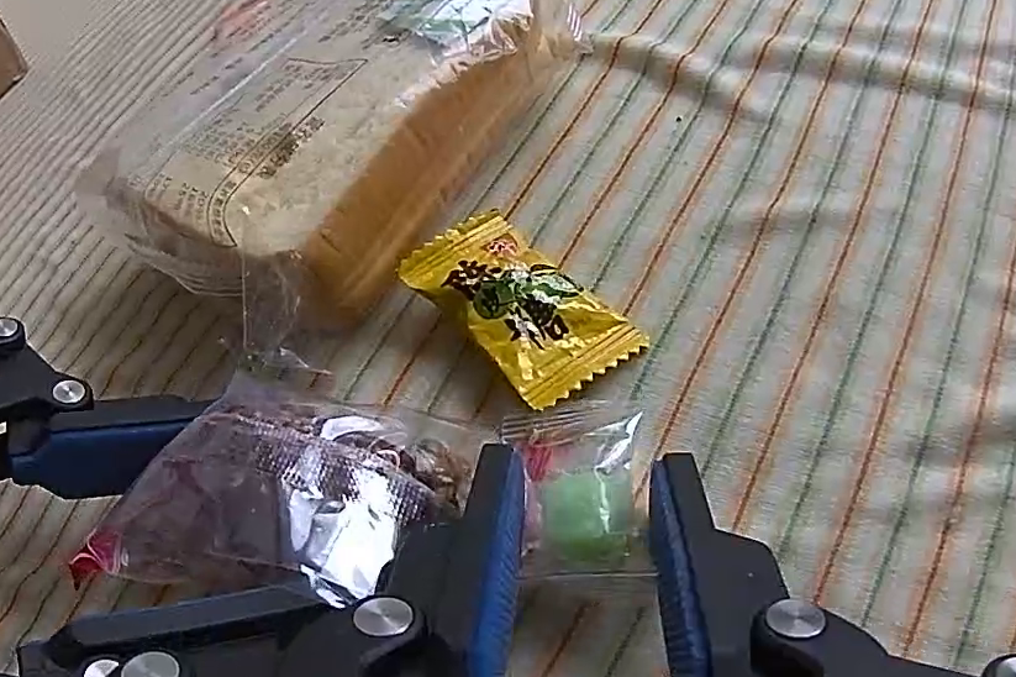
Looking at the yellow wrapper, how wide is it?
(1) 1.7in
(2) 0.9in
(2)
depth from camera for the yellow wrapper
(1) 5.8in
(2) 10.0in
(1)
